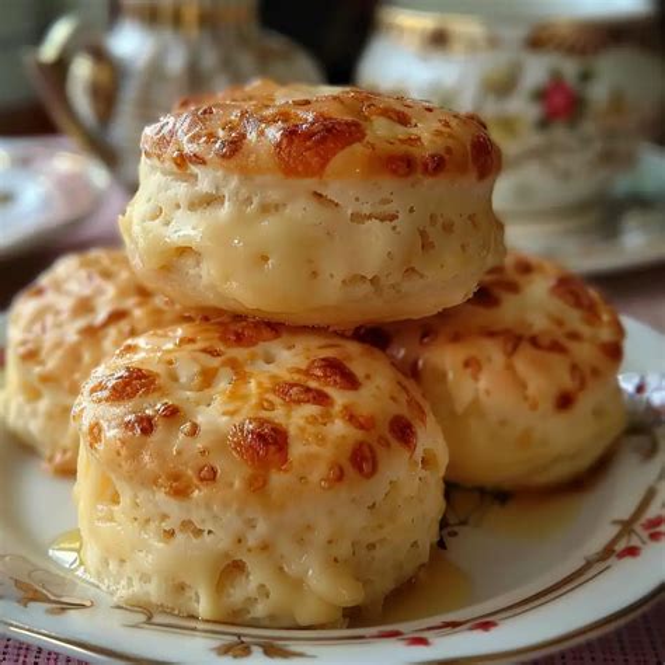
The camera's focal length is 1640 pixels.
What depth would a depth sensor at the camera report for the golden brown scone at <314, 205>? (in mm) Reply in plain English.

The golden brown scone at <314, 205> appears at a camera distance of 280 millimeters.

